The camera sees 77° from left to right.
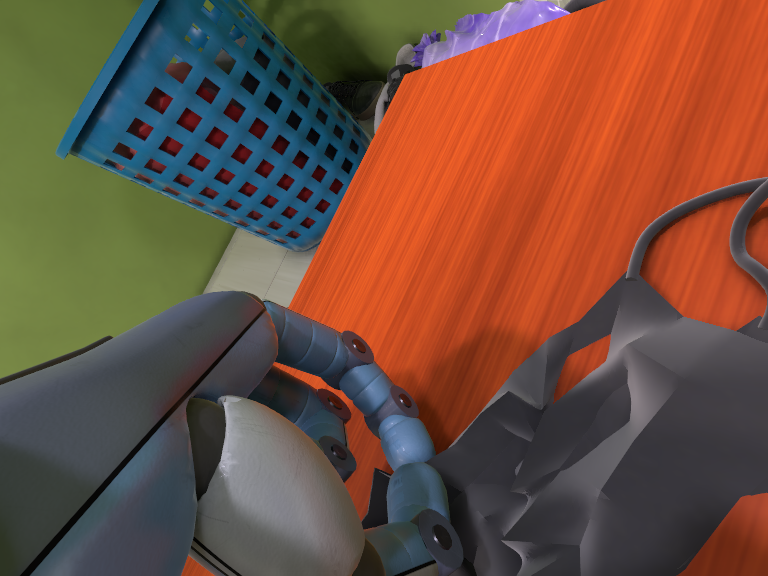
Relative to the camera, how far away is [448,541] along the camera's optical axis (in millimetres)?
110

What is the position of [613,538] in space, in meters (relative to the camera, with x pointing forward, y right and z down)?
(0.103, 0.049, 0.054)

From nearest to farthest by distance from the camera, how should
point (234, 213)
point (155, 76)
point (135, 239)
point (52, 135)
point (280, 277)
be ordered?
point (155, 76) → point (234, 213) → point (280, 277) → point (52, 135) → point (135, 239)

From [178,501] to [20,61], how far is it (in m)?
1.558

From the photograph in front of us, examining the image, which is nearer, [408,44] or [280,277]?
[408,44]

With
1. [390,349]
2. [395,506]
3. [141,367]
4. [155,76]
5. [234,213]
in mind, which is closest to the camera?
[141,367]

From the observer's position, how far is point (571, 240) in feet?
0.507

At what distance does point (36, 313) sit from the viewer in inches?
50.44

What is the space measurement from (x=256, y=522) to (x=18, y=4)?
1.603 metres

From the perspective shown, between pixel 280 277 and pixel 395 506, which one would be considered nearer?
pixel 395 506

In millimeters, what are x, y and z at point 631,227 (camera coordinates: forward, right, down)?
(141, 73, -18)

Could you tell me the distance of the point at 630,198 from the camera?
146 mm

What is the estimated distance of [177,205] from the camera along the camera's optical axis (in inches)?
57.28

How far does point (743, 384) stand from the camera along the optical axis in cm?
9.8

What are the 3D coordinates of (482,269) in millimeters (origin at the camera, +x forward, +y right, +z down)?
(178, 36, -7)

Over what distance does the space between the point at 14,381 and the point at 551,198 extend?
0.156 metres

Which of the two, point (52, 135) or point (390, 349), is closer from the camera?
point (390, 349)

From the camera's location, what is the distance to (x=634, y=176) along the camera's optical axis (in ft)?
0.486

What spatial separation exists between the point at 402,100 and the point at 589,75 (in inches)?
5.09

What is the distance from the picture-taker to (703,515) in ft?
0.323

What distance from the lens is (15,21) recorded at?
118.9cm

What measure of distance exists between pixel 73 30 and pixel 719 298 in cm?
160.1

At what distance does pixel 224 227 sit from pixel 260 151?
0.725 metres
